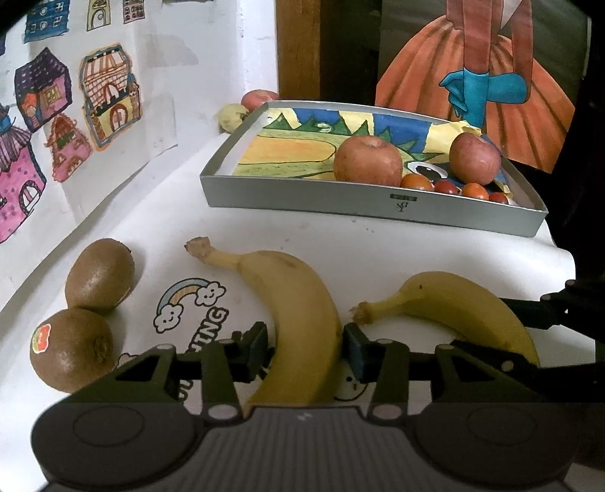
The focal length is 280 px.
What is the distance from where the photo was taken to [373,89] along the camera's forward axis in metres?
0.59

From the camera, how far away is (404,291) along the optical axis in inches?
6.50

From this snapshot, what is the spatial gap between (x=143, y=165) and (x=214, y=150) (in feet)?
0.38

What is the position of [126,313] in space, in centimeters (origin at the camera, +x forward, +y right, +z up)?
(17.3, -13.1, -3.7)

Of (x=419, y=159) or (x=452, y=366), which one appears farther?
(x=419, y=159)

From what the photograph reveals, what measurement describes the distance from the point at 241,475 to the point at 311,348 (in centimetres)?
9.0

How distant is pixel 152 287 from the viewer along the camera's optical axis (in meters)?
0.19

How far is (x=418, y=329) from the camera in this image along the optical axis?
0.17 metres

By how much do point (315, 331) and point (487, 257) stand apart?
17.7 cm

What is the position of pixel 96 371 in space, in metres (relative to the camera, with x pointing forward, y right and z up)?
(0.120, -0.121, -0.062)

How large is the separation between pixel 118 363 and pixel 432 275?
21.0 cm

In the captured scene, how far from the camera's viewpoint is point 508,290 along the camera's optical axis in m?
0.18

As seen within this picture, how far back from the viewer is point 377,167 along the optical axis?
0.22m

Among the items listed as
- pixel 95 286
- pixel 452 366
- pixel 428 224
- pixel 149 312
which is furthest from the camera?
pixel 428 224

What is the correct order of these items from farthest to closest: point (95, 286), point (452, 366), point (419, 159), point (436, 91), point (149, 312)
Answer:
point (436, 91), point (419, 159), point (149, 312), point (95, 286), point (452, 366)

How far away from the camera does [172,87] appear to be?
0.909 ft

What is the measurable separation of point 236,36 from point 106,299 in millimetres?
475

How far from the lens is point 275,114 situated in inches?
16.09

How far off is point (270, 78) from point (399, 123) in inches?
9.98

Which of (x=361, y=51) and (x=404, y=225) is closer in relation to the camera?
(x=404, y=225)

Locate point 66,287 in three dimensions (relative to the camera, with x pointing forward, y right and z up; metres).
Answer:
(0.143, -0.168, -0.017)

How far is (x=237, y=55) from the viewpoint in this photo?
1.279 ft

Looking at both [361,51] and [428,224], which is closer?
[428,224]
